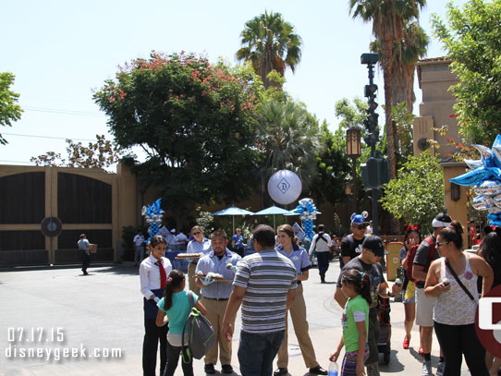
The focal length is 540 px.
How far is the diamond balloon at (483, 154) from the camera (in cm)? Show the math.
Opposite edges: (474, 144), (483, 163)
Actual size ≈ 28.5 cm
Apparent size = √((483 − 474)² + (163 − 144)²) = 21 px
Distance from the camera = focal length × actual size ÷ apparent size = 540 × 28.5 ÷ 21 = 732.9 cm
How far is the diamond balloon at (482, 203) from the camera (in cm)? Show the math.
Opposite edges: (471, 203), (491, 203)
Actual size ≈ 25.1 cm
Apparent size = 491 − 471 = 20 px
Distance from the camera = focal length × actual size ÷ apparent size = 540 × 25.1 ÷ 20 = 677.7 cm
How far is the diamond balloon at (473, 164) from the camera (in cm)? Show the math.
Opposite edges: (464, 162), (482, 162)
Actual size ≈ 25.3 cm
Apparent size = 482 − 464 = 18 px
Distance from the camera = focal length × actual size ÷ apparent size = 540 × 25.3 ÷ 18 = 759.0 cm
